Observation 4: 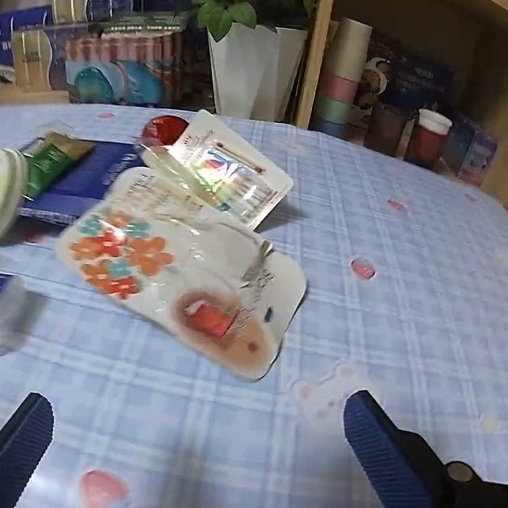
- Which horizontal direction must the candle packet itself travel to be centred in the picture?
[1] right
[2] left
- [1]
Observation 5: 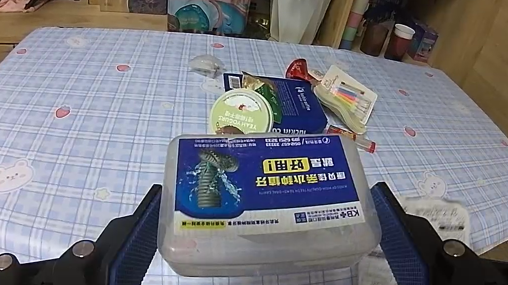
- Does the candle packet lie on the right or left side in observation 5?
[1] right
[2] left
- [1]
